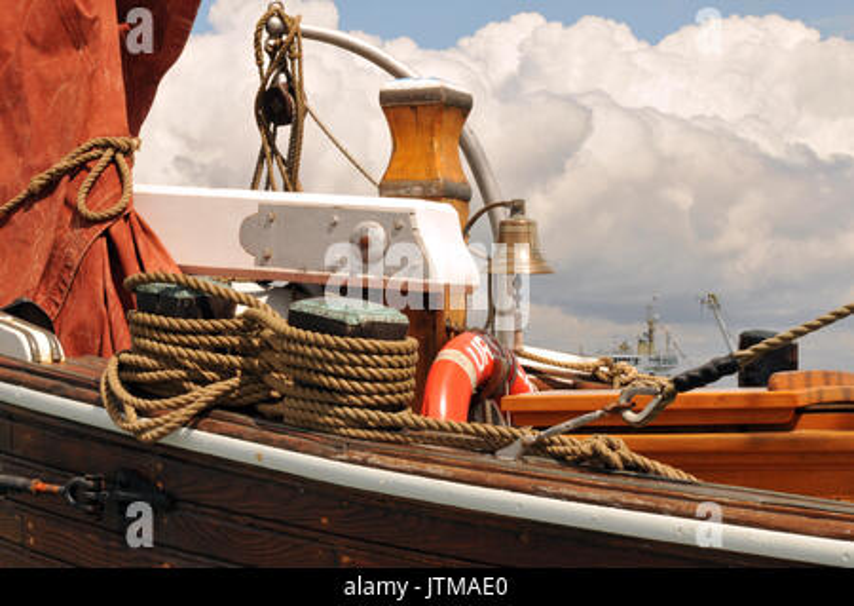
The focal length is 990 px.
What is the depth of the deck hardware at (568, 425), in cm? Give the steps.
Endpoints: (500, 458), (639, 393)
Real size ≈ 39.8 cm
Apparent size = √((639 - 500)² + (458 - 393)²) = 153 px
Distance = focal length · real size / apparent size = 990 · 39.8 / 153 = 257.5 cm
